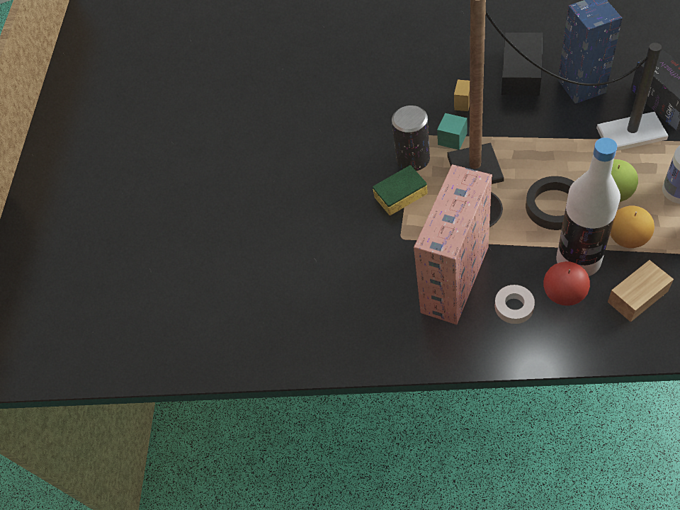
- What distance is there between the sponge at <400, 190> and the can at <411, 137> in meters?
- 0.10 m
- What distance is there between the spot at <395, 190> and the spot at <557, 215> in meters?
- 0.30 m
- What distance is there between the spot at <613, 47> and the spot at <438, 290> in meters?
- 0.60 m
- What distance is there between the spot at <238, 302> and the spot at <586, 94> in meters?
- 0.80 m
- What's the camera depth reading for the sponge at <400, 190> in meters?
- 1.40 m
